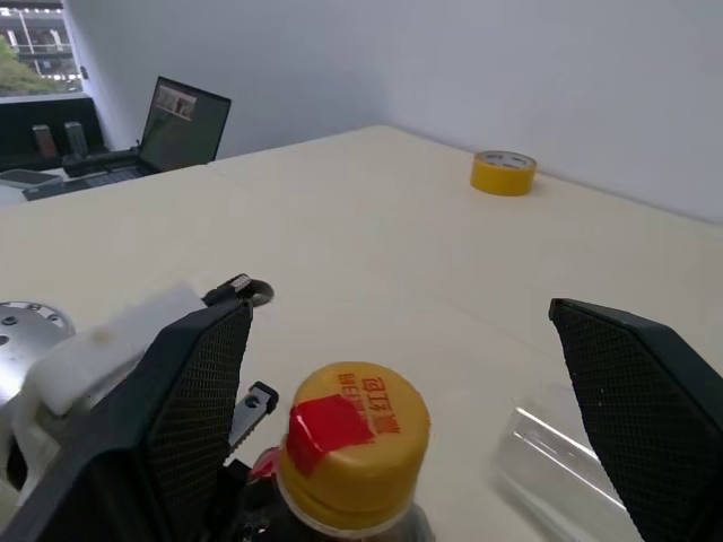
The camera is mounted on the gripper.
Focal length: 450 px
Not the pixel distance, the real one: how far is pixel <219, 101> from pixel <678, 382>?
35.5 inches
How far is pixel <678, 382> from me, looking through this camera?
2.6 inches
What's the 3D distance pixel <688, 522> to pixel <214, 121>?
36.0 inches
Between pixel <338, 500> and pixel <90, 399>, what's the distance?
2.6 inches
Would you say pixel <90, 399> or pixel <688, 522> is farther from the camera?
pixel <90, 399>
